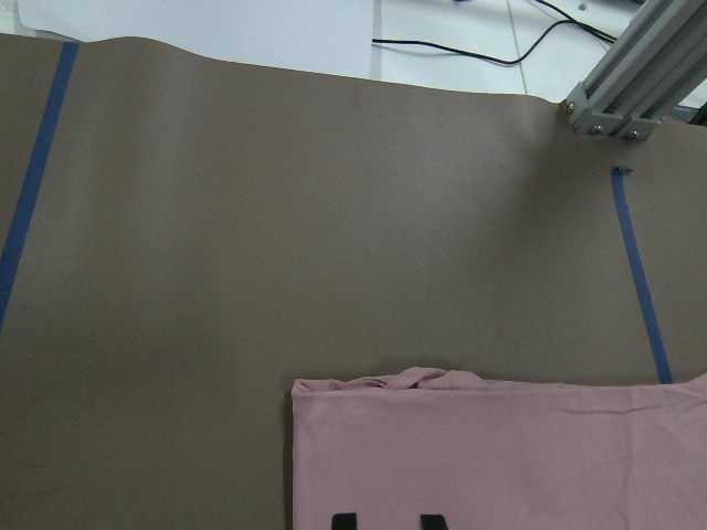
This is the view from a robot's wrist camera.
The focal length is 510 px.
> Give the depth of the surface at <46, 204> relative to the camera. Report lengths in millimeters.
Approximately 300 mm.
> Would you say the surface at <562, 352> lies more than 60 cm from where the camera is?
No.
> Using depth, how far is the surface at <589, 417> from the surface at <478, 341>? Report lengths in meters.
Approximately 0.079 m.
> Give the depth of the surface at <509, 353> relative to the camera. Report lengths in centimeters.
Approximately 31.7 cm.
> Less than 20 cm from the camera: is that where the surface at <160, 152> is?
No.
